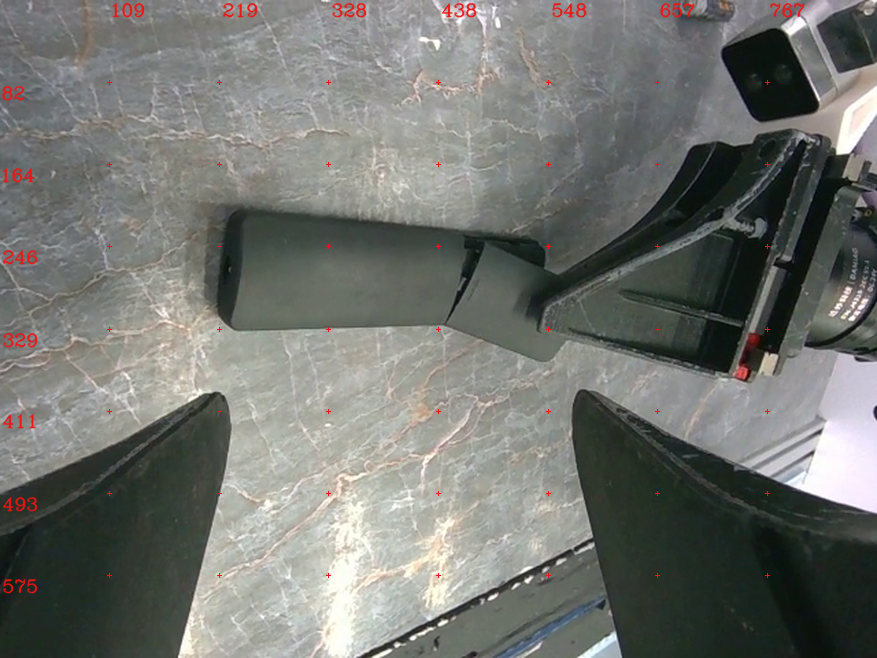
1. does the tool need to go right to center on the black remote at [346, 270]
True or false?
false
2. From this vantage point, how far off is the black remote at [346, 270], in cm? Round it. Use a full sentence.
The depth of the black remote at [346, 270] is 20cm.
